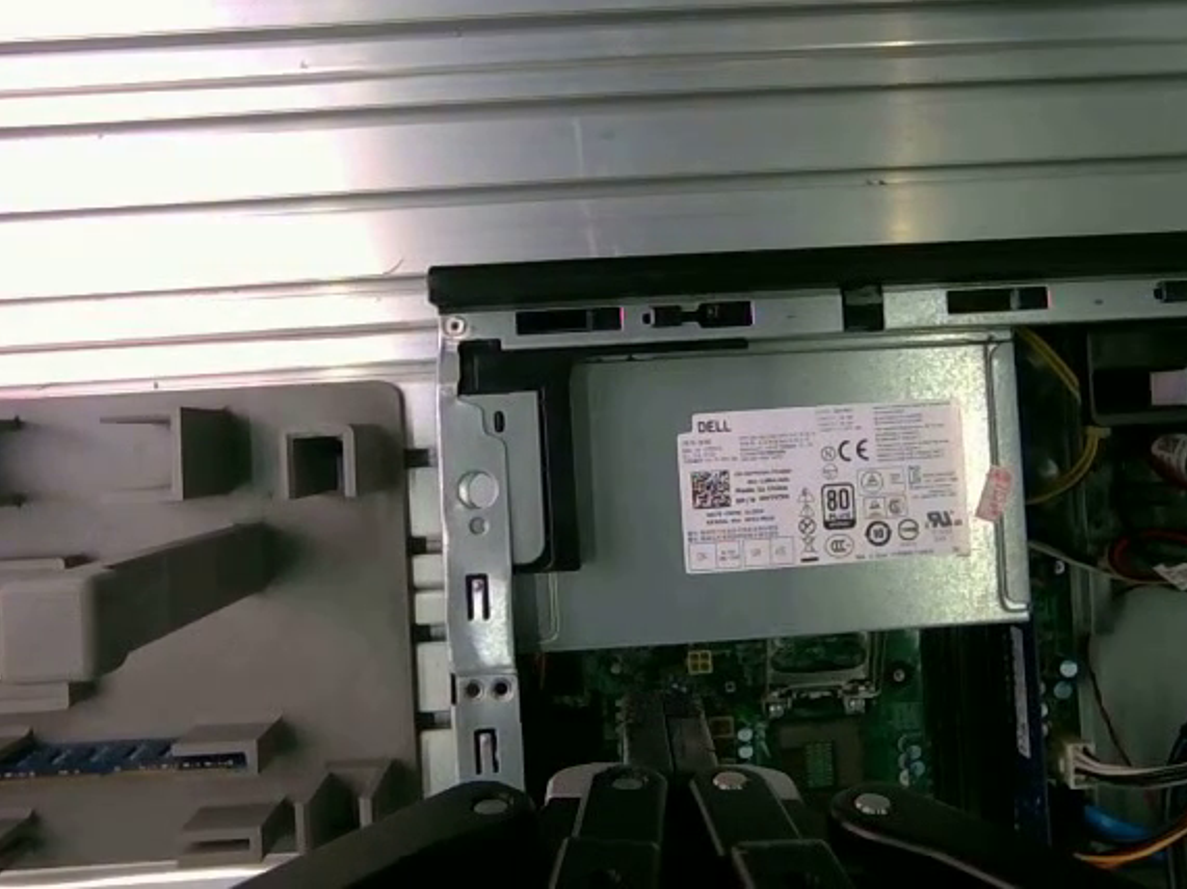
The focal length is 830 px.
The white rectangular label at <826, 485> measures 4.2 cm across.
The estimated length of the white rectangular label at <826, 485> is 7.6 cm.
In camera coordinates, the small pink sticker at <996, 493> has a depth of 22.1 cm.
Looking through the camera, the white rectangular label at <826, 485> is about 22.0 cm away.
